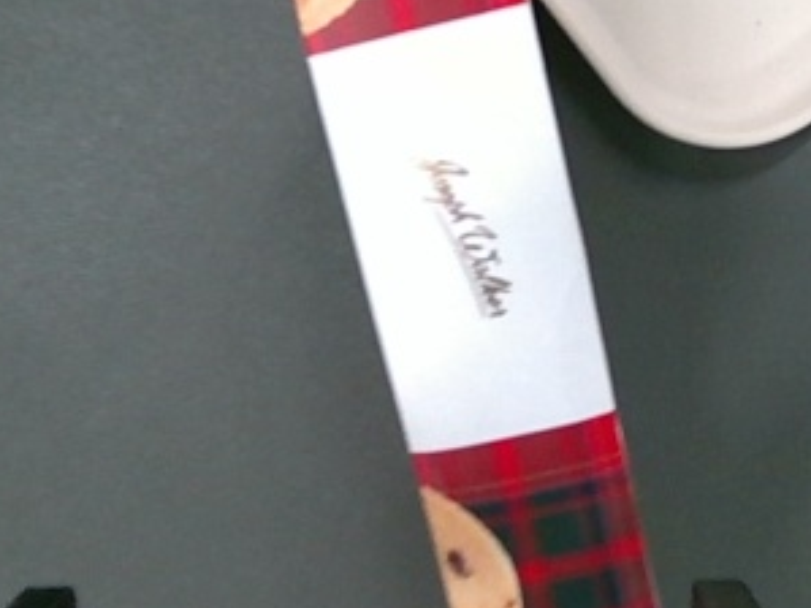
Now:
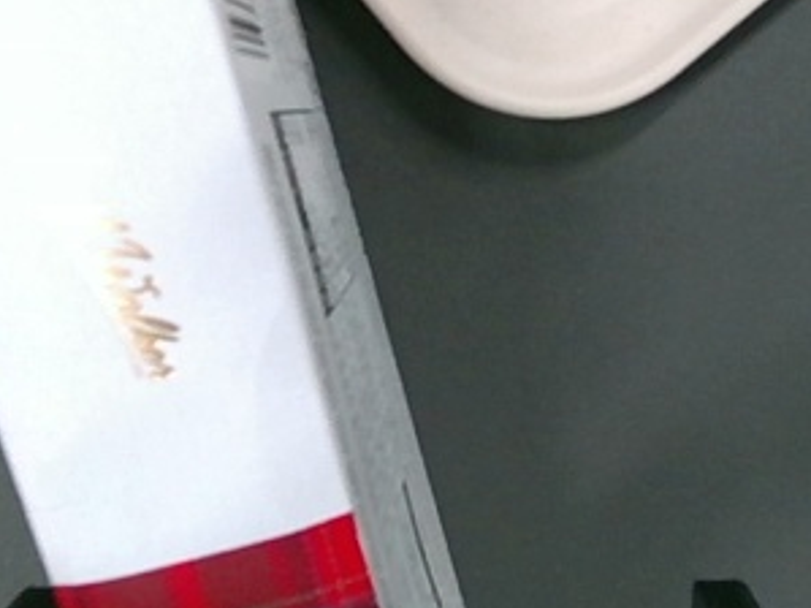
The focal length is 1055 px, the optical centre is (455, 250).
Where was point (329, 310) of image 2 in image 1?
[590, 279]
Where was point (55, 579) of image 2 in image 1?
[415, 448]
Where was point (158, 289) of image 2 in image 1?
[500, 258]
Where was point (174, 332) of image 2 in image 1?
[508, 287]
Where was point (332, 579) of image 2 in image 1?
[599, 455]
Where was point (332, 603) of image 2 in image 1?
[599, 471]
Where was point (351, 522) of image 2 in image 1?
[613, 418]
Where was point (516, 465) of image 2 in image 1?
[677, 412]
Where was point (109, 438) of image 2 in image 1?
[460, 355]
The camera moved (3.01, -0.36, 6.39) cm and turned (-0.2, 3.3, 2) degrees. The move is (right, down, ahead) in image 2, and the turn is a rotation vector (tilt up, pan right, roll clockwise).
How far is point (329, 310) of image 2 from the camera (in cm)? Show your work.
In image 1: (590, 279)
Lens distortion: small
Without the rotation = (590, 279) rotated by (0.2, -3.3, -2) degrees = (529, 272)
Parallax in x = 529 - 329 = 200 px
Pixels from centre = 529 - 455 = 74 px
Depth = (focal length * move right - pixels from centre * move ahead) / parallax = (1055 * 3.01 - 74 * 6.39) / 200 = (3175.55 - 472.86) / 200 = 2702.69 / 200 = 13.5 cm
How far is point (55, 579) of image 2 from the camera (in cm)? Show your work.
In image 1: (415, 448)
Lens distortion: small
Without the rotation = (415, 448) rotated by (0.2, -3.3, -2) degrees = (361, 447)
Parallax in x = 361 - 55 = 306 px
Pixels from centre = 361 - 455 = -94 px
Depth = (focal length * move right - pixels from centre * move ahead) / parallax = (1055 * 3.01 - (-94) * 6.39) / 306 = (3175.55 - (-600.66)) / 306 = 3776.21 / 306 = 12.3 cm
